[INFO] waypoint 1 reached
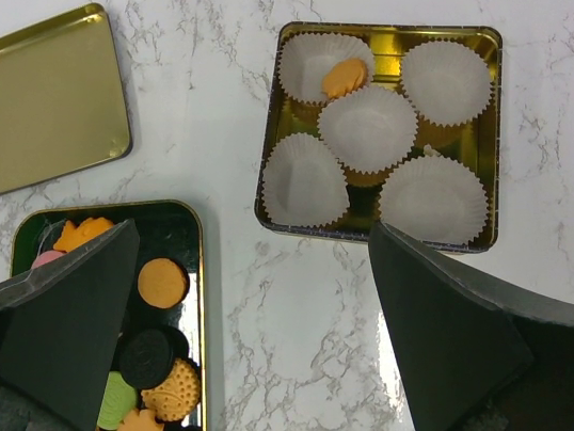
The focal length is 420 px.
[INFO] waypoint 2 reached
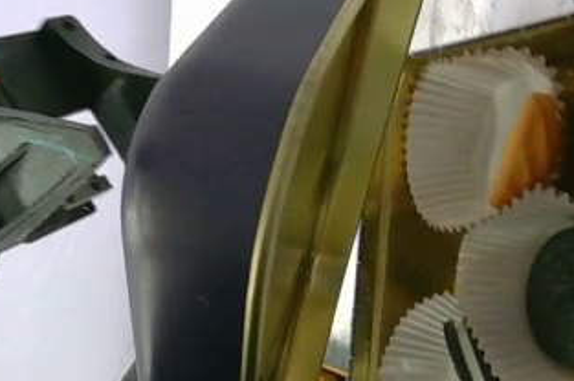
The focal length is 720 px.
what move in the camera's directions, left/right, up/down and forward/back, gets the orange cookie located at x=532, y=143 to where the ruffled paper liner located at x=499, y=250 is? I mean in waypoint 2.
Left 0.5 cm, down 3.6 cm, forward 1.5 cm
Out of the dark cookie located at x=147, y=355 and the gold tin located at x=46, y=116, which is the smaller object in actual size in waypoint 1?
The dark cookie
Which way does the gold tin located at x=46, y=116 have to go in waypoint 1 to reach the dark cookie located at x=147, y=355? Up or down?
Down
